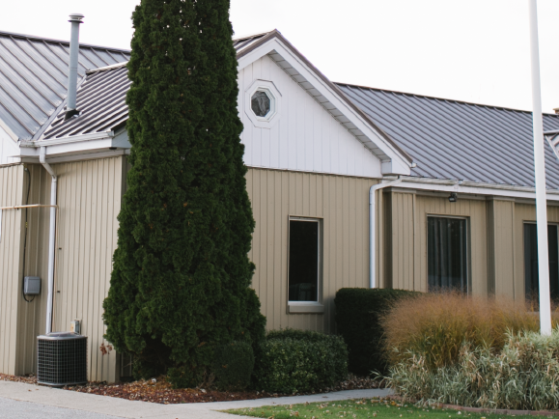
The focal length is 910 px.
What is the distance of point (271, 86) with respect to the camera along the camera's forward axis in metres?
13.3

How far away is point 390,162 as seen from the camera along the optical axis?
1455cm

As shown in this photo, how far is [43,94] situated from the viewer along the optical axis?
14524 millimetres

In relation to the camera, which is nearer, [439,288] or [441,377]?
[441,377]

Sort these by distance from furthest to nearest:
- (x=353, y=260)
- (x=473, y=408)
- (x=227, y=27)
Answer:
(x=353, y=260) → (x=227, y=27) → (x=473, y=408)

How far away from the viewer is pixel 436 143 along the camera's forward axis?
18101mm

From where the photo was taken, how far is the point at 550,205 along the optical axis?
1755 centimetres

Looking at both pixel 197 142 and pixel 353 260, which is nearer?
pixel 197 142

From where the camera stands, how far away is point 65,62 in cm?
1630

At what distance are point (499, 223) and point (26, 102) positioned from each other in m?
8.47

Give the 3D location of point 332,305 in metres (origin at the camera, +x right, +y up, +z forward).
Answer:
(0.80, -1.45, 13.70)

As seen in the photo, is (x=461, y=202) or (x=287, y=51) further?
(x=461, y=202)

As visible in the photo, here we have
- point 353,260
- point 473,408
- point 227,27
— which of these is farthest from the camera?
point 353,260

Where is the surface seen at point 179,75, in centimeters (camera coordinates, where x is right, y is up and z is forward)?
(-123, 164, 1118)

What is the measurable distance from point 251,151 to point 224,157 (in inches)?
64.5

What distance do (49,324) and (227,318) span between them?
3040 mm

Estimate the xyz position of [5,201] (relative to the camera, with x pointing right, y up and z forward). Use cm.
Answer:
(-396, 12, 1323)

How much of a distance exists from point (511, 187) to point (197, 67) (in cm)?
752

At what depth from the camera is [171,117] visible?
11.0 metres

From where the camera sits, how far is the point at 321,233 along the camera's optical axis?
13.8 m

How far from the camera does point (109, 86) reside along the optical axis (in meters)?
14.3

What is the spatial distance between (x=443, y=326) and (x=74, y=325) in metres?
5.03

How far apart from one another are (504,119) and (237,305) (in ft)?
42.0
